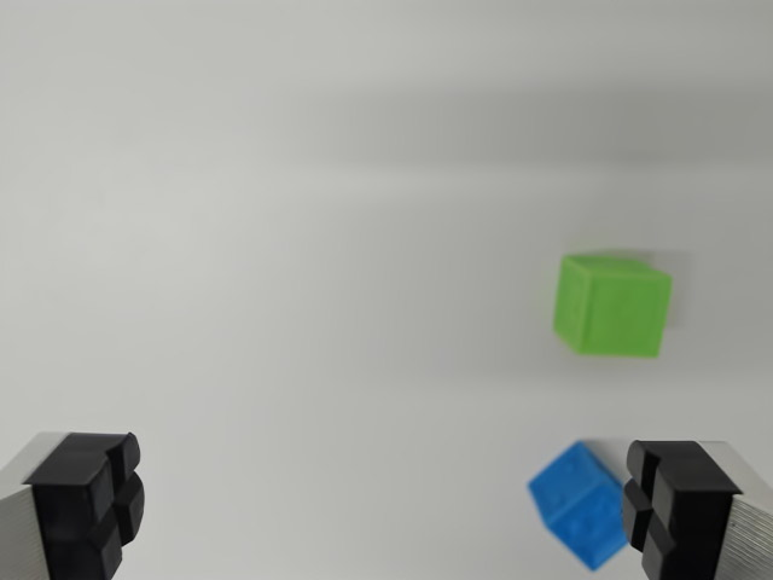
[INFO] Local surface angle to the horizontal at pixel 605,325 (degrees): 1
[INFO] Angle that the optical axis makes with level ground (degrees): 77
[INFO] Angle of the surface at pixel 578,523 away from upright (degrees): 90
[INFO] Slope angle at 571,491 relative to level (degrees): 87
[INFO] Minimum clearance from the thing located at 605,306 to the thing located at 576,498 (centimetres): 8.3
